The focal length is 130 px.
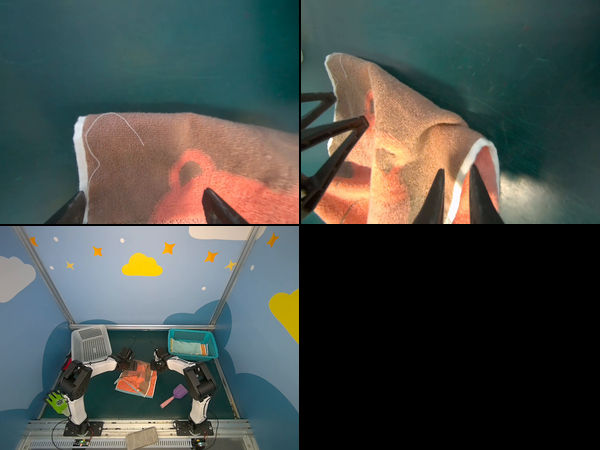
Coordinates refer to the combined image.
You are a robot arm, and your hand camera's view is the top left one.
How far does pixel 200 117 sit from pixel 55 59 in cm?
13.1

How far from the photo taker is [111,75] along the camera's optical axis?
0.360 ft

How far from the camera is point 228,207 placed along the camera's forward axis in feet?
0.238

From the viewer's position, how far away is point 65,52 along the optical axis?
0.345ft

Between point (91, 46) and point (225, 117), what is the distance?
0.447ft

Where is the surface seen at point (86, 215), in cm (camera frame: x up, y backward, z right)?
(-7.6, -9.3, -5.0)

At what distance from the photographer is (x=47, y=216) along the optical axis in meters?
0.092

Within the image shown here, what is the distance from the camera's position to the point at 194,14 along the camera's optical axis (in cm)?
12.6

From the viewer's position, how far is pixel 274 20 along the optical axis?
0.459 ft

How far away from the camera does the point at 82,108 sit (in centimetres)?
10.3

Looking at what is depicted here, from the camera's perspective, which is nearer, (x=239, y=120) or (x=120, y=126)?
(x=120, y=126)

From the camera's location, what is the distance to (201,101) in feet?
0.395

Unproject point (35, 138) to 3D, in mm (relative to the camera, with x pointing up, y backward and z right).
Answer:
(-20, -96, -93)

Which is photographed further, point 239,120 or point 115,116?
point 239,120

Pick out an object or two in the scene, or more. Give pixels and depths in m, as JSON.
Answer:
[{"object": "brown cloth", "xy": [131, 164], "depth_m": 0.101}]

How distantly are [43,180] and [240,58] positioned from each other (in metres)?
0.205

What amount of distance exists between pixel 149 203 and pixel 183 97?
0.299ft
